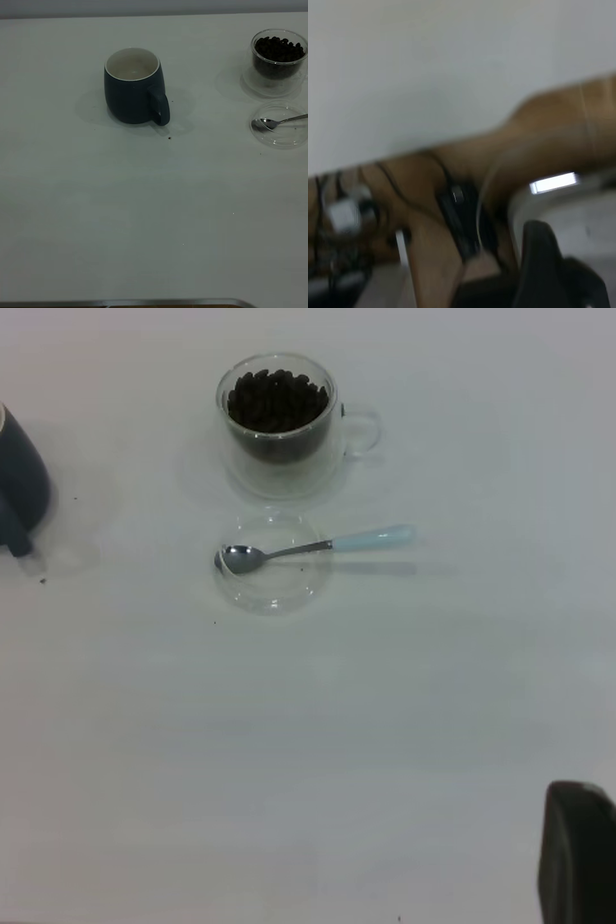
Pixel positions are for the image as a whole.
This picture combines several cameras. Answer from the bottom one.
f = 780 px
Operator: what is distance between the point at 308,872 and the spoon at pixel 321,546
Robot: Around 235 millimeters.
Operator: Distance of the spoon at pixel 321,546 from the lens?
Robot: Around 573 millimeters.
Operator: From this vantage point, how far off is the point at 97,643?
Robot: Around 540 millimeters.
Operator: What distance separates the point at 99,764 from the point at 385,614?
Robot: Around 211 millimeters.
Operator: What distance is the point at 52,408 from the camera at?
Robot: Around 659 millimeters.
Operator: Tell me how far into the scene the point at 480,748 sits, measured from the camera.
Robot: Around 485 millimeters.
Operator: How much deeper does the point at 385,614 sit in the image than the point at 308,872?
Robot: Around 88 millimeters.
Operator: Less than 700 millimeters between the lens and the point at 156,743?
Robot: Yep.
